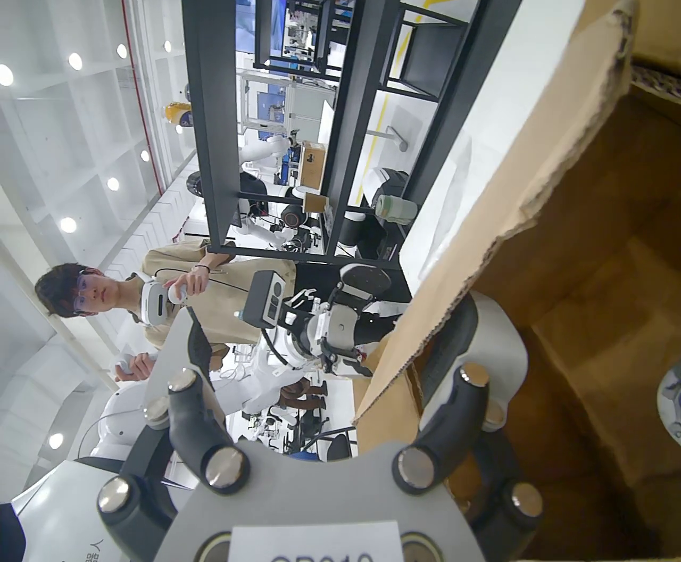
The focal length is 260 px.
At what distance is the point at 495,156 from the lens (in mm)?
369

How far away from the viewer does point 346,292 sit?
1.082 feet

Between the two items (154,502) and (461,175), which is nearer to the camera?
(154,502)

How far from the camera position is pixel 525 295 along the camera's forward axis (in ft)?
0.76

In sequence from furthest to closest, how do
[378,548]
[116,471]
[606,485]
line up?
[116,471]
[606,485]
[378,548]

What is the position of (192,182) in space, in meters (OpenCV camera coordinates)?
(-0.835, -0.562, 1.429)

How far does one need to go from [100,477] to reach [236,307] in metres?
0.56

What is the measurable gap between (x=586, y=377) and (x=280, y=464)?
0.30 m

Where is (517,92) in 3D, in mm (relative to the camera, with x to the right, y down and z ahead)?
(246, -259, 328)

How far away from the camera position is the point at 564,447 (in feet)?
0.68

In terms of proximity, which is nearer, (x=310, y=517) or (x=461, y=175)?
(x=310, y=517)

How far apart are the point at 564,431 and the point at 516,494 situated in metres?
0.23

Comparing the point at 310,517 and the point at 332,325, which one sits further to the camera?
the point at 332,325

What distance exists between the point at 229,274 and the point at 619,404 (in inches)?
37.09

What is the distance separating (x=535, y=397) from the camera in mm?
235

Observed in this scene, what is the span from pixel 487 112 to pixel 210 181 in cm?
54.5

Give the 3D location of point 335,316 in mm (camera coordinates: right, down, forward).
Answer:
(-4, 46, 326)

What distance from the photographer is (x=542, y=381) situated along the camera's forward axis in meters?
0.25

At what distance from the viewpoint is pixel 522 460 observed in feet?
0.64

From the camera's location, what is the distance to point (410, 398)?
0.742ft

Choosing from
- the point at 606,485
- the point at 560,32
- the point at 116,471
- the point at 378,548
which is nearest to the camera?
the point at 378,548

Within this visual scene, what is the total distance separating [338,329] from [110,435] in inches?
17.20

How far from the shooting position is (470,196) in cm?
41.6
